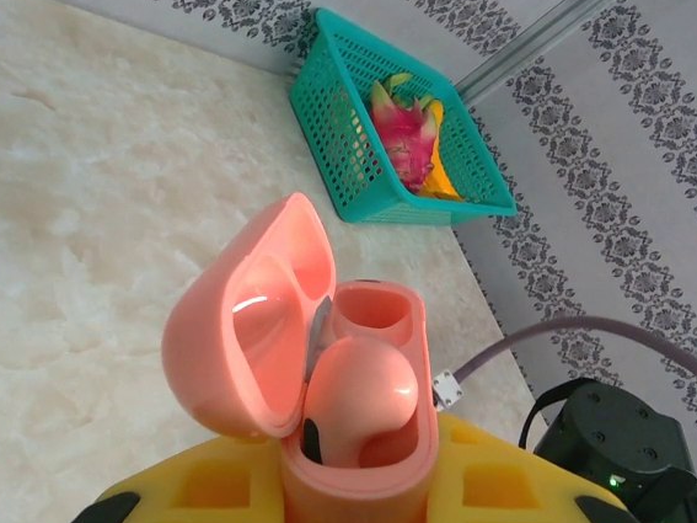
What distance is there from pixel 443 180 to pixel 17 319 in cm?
55.9

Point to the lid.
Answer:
(244, 337)

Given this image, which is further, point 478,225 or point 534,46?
point 478,225

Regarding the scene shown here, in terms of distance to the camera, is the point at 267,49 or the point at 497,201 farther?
the point at 497,201

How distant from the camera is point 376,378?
0.198 feet

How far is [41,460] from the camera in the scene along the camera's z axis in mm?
261

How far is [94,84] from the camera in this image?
0.41 metres

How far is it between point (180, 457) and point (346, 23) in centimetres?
60.2

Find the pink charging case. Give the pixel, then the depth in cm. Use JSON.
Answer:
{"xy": [360, 497], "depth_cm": 5.5}

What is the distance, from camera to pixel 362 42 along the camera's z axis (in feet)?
2.04

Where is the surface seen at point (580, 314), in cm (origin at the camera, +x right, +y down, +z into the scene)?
(37.1, 8.4, 76.5)

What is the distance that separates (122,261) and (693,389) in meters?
0.76

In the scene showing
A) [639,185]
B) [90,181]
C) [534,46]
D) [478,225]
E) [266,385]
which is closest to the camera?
[266,385]

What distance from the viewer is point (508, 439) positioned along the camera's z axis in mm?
621

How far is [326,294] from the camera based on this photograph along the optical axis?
94 mm

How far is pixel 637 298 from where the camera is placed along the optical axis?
715 millimetres

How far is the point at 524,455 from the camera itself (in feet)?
0.23

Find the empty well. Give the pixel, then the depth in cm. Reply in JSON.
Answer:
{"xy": [375, 318], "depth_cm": 10.1}

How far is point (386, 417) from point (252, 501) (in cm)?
2.0

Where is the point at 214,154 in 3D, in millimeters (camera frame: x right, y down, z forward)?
(-130, -104, 472)
